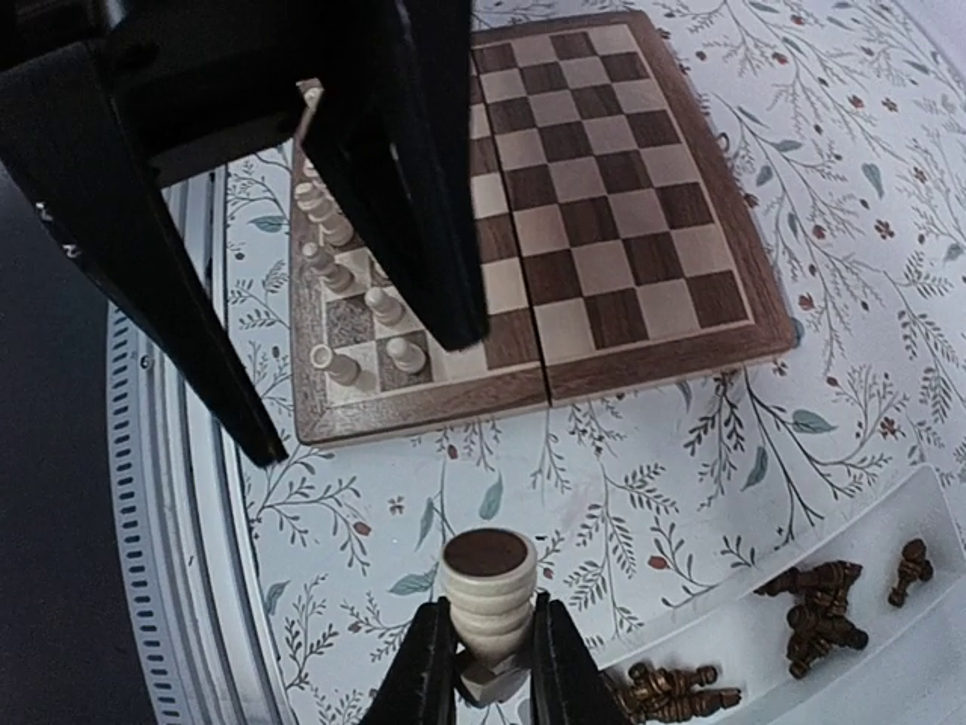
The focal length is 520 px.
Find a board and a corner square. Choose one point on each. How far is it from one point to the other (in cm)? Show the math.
Board: pixel (628, 278), depth ≈ 27.4 cm
Corner square: pixel (615, 316), depth ≈ 26.9 cm
Offset in the image plane ≈ 2.3 cm
Depth offset = 27.4 - 26.9 = 0.5 cm
Straight-line distance = √(offset in the image plane² + depth offset²) = √(2.3² + 0.5²) = 2.4 cm
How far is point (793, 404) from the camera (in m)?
0.27
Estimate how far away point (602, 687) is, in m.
0.06
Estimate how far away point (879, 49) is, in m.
0.33
